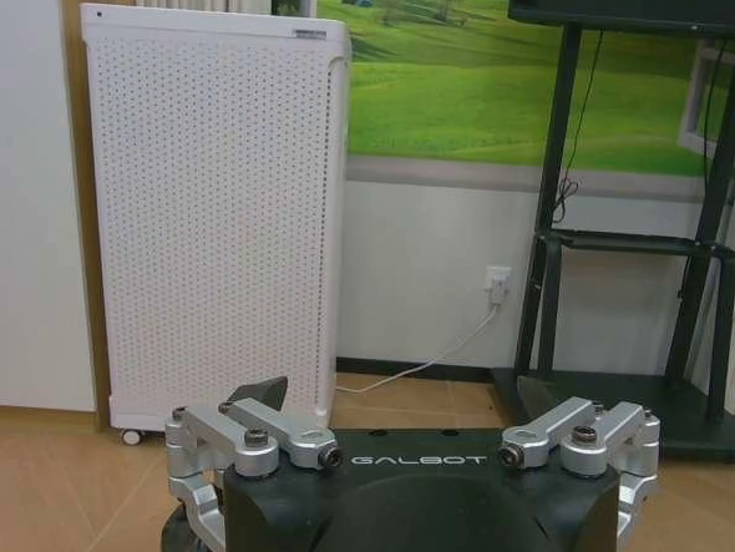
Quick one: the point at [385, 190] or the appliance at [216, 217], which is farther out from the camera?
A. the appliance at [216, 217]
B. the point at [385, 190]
B
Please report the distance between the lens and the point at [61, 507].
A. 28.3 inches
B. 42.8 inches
B
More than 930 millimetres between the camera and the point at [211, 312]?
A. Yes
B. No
A
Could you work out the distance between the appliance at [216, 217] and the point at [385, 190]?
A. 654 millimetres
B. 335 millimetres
A
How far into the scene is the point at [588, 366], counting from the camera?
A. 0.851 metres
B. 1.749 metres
B
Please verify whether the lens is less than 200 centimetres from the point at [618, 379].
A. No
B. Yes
B
